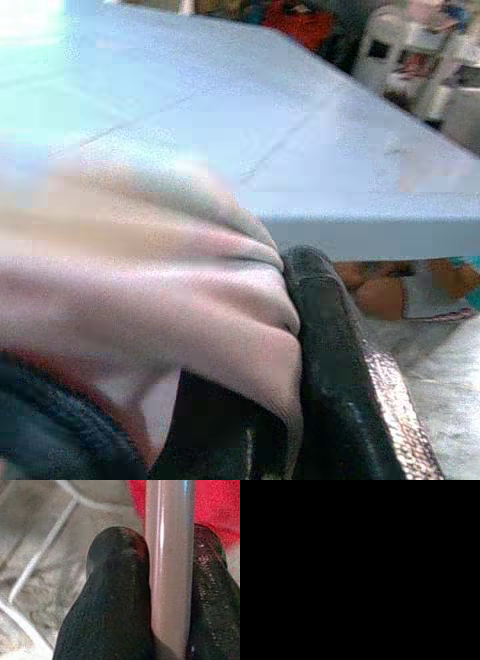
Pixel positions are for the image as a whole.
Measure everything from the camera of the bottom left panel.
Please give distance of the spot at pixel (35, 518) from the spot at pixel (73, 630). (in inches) My estimate is 42.2 in.
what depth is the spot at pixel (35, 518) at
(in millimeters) Roughly 1096 mm from the viewpoint.
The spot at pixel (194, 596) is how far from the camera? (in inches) The spot at pixel (194, 596) sits about 2.7 in away.
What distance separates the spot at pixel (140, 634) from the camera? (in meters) Roughly 0.062 m.
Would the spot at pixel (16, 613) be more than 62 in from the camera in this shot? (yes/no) No
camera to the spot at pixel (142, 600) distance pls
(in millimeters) The spot at pixel (142, 600) sits about 68 mm away.
